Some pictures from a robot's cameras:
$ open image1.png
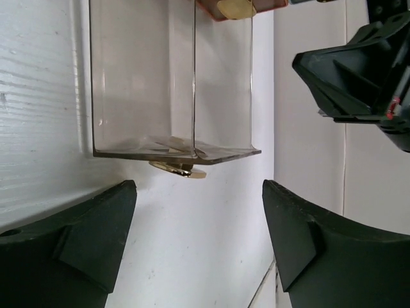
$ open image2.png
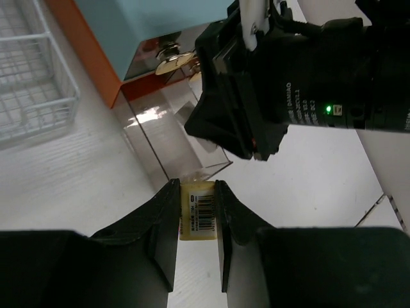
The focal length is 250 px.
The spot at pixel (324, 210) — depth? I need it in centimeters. 45.6 centimetres
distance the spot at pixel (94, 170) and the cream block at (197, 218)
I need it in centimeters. 19.3 centimetres
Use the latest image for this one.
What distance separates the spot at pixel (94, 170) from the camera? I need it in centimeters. 28.5 centimetres
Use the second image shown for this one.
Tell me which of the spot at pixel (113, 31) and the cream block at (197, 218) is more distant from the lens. The spot at pixel (113, 31)
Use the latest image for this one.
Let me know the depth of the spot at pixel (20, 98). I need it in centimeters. 26.3 centimetres
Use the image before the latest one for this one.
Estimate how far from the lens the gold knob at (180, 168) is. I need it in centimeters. 13.5 centimetres
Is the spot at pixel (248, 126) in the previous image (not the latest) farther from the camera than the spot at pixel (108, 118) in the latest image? Yes
